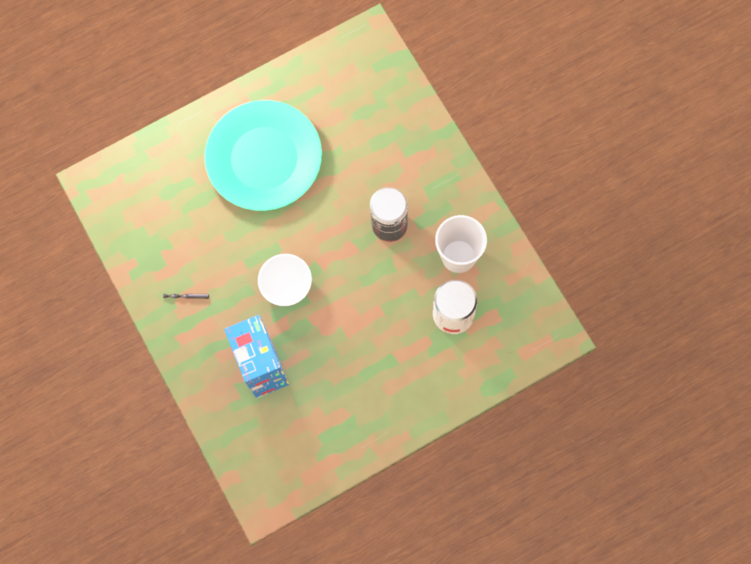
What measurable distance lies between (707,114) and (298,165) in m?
1.436

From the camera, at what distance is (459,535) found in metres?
3.045

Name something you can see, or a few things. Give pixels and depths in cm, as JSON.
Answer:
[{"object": "can", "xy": [455, 306], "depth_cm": 214.4}]

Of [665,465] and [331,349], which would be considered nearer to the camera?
[331,349]

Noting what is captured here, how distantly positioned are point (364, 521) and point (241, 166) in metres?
1.105

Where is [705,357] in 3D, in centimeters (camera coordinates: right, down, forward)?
(82.9, 18.9, 314.2)

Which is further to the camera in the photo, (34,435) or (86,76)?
(86,76)

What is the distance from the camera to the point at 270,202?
7.545 feet

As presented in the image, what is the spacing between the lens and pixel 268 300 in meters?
2.234

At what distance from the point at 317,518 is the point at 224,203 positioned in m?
1.049

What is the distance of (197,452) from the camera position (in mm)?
3114

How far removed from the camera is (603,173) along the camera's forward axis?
327.5cm

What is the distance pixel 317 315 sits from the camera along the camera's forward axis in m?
2.259

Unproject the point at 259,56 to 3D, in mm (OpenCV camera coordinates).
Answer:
(-313, -609, 3386)

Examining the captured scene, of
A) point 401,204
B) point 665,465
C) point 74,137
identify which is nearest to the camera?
point 401,204

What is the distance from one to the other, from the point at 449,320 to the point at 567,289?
1116 millimetres

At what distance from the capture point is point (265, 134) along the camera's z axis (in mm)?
2348

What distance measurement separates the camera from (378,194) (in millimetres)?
2187
